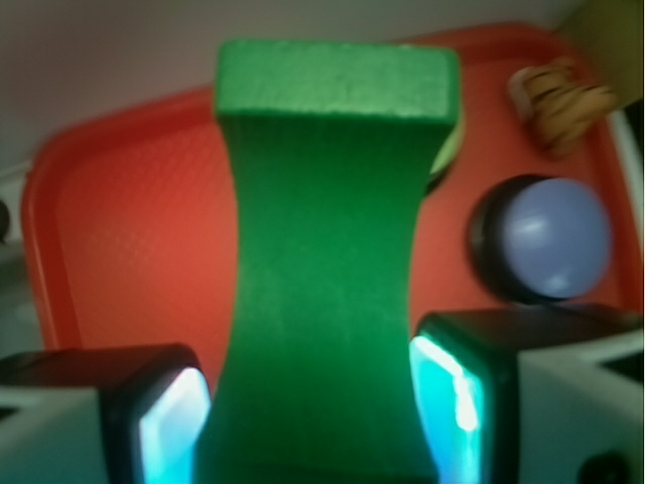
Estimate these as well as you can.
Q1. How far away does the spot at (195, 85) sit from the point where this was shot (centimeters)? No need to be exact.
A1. It's about 23 centimeters away.

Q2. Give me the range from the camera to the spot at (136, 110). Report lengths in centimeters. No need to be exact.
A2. 22 centimeters, roughly.

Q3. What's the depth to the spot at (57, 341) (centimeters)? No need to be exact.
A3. Looks like 21 centimeters.

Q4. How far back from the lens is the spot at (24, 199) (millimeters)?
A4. Somewhere near 213 millimeters.

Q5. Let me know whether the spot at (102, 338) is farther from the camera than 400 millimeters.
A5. nope

